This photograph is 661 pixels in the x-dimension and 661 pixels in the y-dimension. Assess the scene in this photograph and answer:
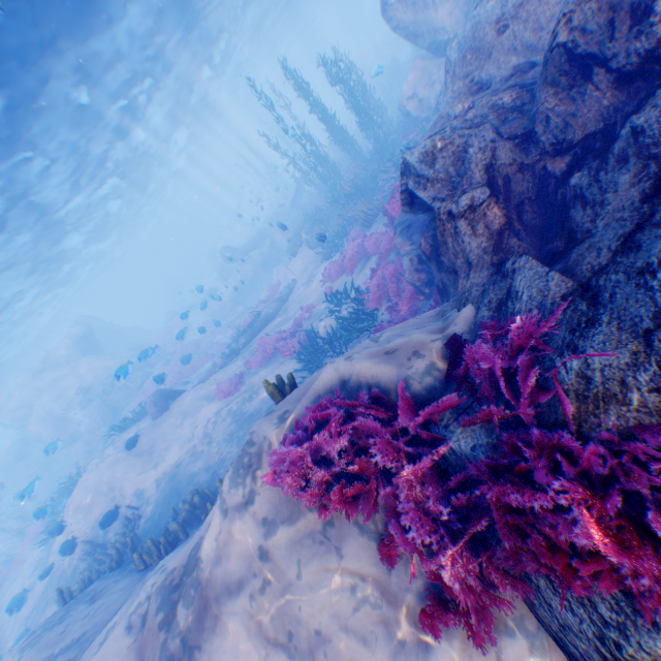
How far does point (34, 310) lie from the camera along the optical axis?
32.9m

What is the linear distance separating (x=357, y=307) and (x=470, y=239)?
23.7ft

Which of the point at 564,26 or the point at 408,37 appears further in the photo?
the point at 408,37

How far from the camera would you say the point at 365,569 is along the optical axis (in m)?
3.61

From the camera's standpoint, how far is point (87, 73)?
13.8m

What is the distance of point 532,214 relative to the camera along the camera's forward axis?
16.1 ft

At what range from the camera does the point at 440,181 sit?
5.11 metres

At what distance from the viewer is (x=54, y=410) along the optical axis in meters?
26.4

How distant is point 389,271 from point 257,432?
7.23m

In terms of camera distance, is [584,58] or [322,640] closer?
[322,640]

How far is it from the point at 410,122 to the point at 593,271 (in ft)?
59.4

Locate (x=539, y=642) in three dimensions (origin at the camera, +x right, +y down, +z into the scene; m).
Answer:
(1.81, 2.70, 2.86)

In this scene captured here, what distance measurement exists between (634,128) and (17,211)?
23.6 metres

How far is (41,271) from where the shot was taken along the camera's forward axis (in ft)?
86.9

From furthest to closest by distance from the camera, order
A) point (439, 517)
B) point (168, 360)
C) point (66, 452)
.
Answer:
point (66, 452), point (168, 360), point (439, 517)

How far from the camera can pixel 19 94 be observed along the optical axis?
11469 mm

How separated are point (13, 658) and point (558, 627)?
1068cm

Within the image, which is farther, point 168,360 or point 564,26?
point 168,360

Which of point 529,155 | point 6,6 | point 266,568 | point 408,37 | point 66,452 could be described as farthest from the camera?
point 66,452

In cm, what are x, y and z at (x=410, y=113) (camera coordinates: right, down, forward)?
(397, -1077, 1638)

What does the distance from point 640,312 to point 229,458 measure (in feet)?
36.9

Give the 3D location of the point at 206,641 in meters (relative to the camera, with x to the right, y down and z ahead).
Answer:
(-1.49, 3.72, 3.95)

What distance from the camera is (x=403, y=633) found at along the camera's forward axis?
3299mm
